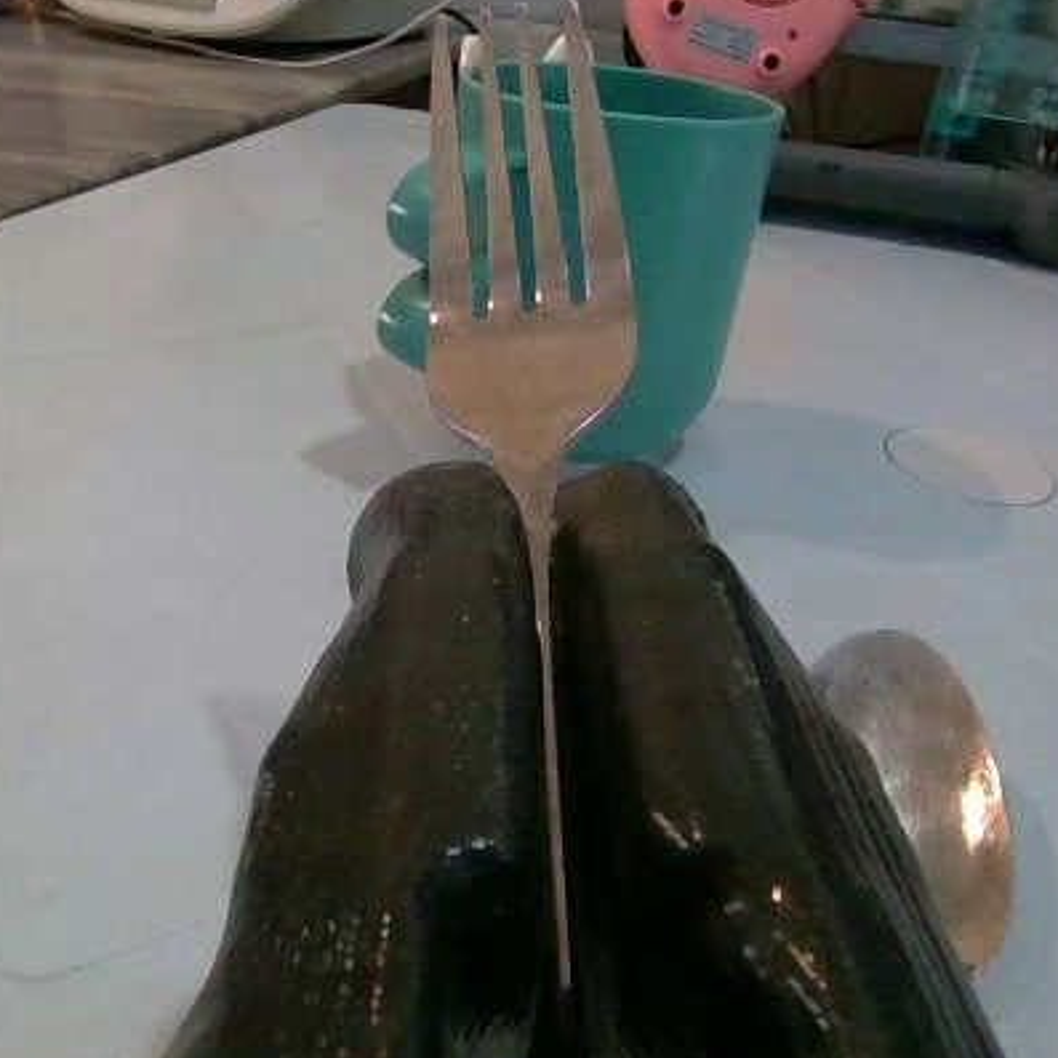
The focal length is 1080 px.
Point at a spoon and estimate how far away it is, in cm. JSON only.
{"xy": [918, 774], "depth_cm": 16.4}
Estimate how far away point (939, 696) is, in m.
0.18
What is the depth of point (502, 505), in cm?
8.7
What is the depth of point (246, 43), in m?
0.79
